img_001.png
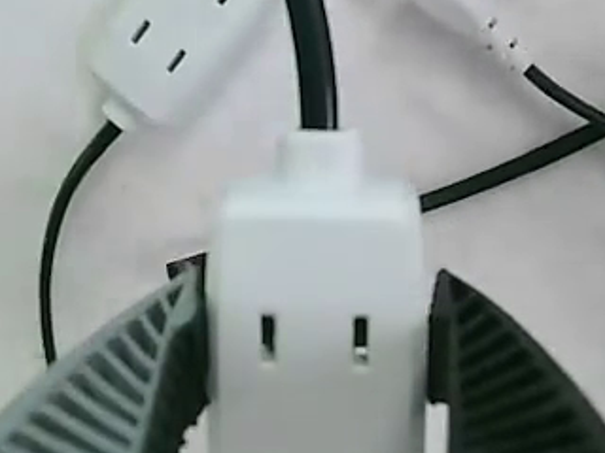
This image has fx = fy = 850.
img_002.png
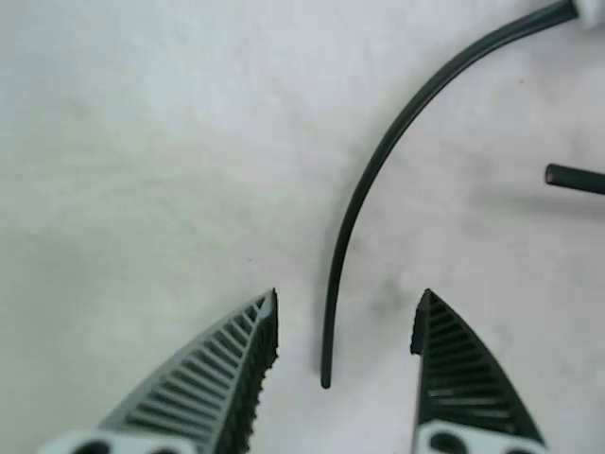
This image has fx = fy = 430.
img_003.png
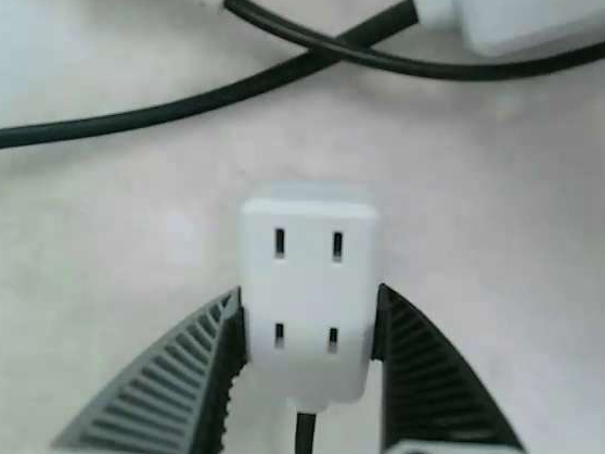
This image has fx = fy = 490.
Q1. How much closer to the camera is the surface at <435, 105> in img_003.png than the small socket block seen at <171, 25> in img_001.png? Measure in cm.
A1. 9.9 cm

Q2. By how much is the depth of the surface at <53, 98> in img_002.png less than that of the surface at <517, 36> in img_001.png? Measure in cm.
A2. 9.4 cm

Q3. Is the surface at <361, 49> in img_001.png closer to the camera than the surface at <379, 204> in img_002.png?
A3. No

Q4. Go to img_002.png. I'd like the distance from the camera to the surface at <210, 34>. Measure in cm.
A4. 11.5 cm

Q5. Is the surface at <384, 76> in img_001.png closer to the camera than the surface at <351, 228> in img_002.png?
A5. No

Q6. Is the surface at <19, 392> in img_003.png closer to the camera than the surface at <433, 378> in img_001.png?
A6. No

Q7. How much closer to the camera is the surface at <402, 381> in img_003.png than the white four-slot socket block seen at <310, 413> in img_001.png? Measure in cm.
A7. 2.7 cm

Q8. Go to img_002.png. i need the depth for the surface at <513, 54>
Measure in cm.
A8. 11.1 cm

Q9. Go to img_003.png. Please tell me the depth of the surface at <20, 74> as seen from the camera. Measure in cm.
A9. 12.3 cm

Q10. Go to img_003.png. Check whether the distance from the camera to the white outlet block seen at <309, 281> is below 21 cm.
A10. Yes

